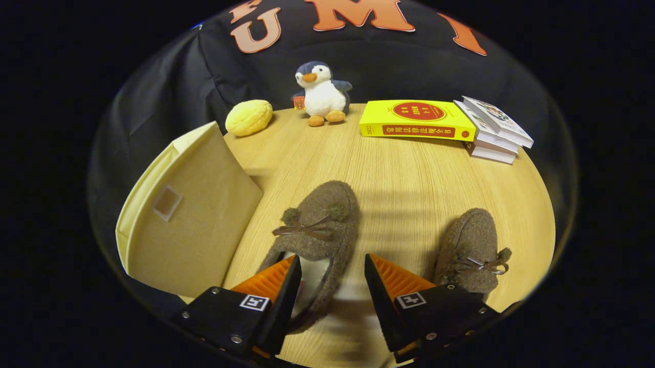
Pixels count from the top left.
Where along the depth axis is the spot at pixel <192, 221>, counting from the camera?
approx. 14.9 cm
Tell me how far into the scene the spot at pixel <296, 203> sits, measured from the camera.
approx. 27.0 cm
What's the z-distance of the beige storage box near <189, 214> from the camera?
approx. 14.5 cm
